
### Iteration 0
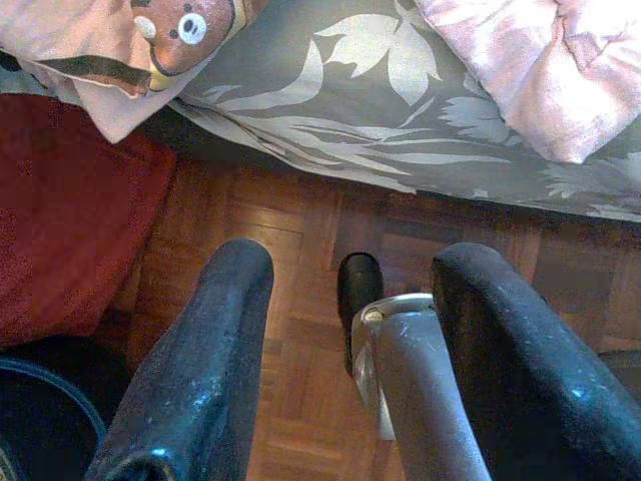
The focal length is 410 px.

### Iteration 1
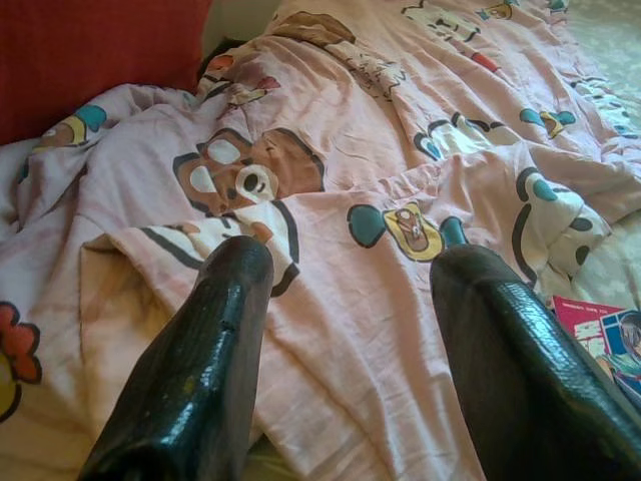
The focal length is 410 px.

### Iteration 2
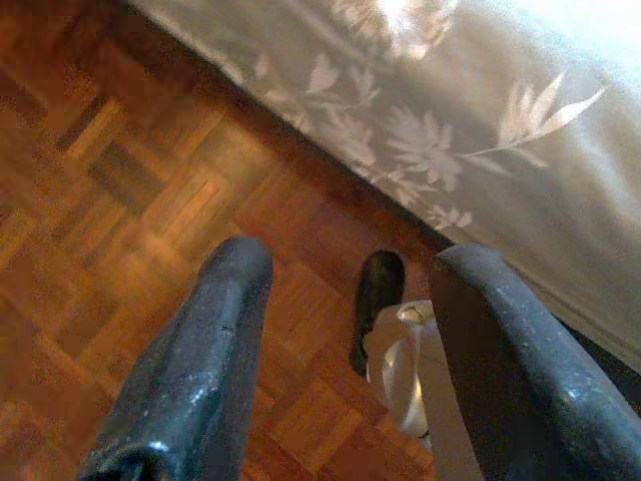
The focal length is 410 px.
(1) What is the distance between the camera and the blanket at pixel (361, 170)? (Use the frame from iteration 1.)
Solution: 496 millimetres.
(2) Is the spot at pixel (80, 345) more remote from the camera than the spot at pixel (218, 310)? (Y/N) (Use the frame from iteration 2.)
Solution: Y.

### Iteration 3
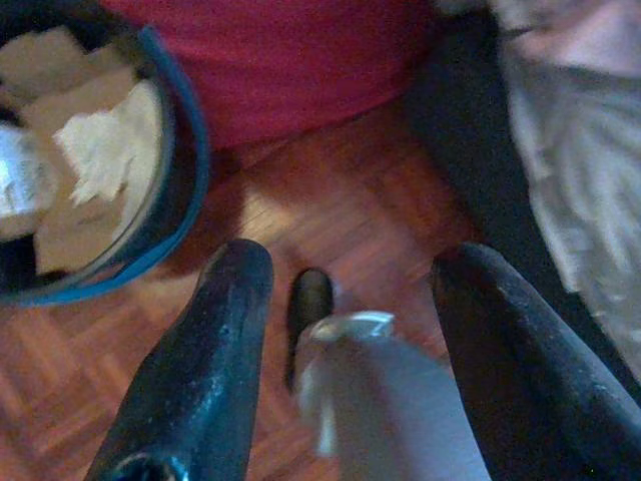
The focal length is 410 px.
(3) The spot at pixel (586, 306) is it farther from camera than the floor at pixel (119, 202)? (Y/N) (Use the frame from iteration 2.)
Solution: N.

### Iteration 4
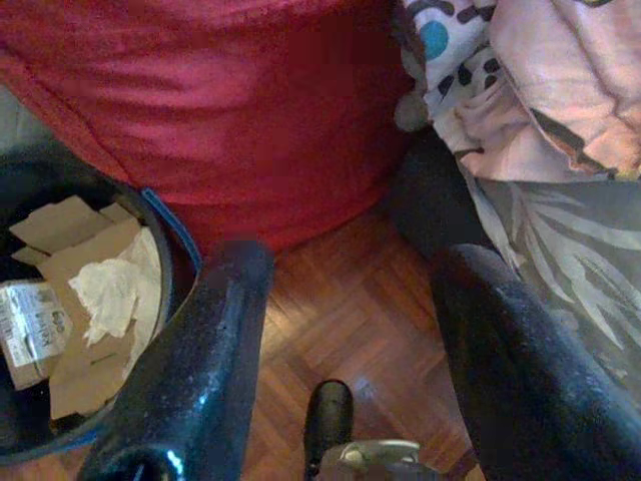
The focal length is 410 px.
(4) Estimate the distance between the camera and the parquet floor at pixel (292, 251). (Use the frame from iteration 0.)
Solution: 646 millimetres.
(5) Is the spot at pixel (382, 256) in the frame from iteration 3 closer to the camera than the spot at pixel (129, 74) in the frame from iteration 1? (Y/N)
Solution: N.
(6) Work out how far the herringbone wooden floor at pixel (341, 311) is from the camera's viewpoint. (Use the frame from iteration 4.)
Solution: 654 millimetres.
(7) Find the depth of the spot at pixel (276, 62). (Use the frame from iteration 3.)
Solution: 393 millimetres.
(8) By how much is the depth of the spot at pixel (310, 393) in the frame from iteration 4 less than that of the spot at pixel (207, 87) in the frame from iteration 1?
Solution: 126 millimetres.
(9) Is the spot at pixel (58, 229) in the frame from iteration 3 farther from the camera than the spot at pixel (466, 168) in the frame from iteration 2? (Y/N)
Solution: Y.
